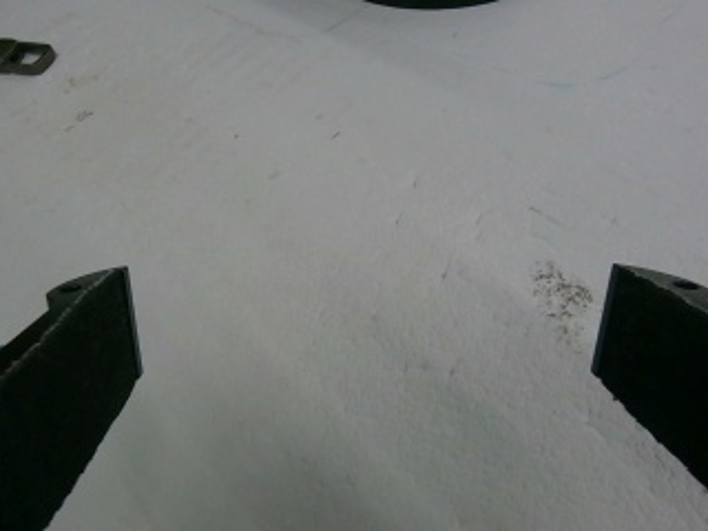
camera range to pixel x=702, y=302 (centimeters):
8
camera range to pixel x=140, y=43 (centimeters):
25
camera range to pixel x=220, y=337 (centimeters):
15
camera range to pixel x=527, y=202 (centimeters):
18
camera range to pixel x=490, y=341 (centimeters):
15
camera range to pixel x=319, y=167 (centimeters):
19
